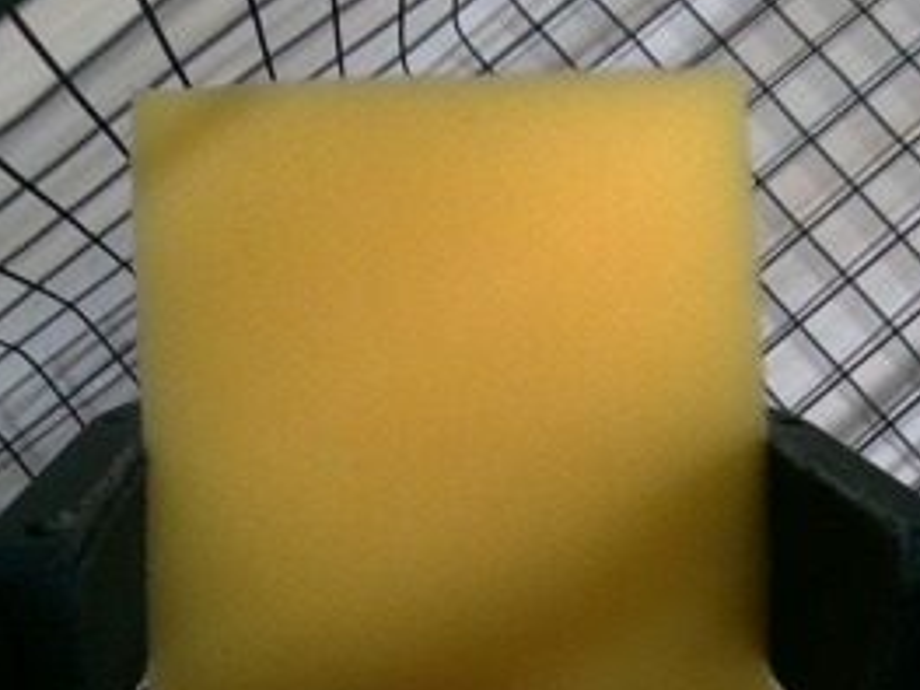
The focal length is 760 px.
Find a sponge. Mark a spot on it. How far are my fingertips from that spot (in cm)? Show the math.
Where the fingertips would meet: at (439, 443), depth ~ 11.4 cm
Sponge: at (446, 446), depth ~ 7.8 cm
Ahead = object depth - fingertip depth = 7.8 - 11.4 = -3.6 cm
Right of the fingertips ~ -0.2 cm
Down from the fingertips ~ -0.2 cm
Straight-line distance = sqrt(ahead**2 + right**2 + down**2) = sqrt((-3.6)**2 + (-0.2)**2 + (-0.2)**2) = 3.6 cm
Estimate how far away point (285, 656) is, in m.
0.078
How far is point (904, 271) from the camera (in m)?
0.147
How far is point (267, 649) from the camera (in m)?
0.078
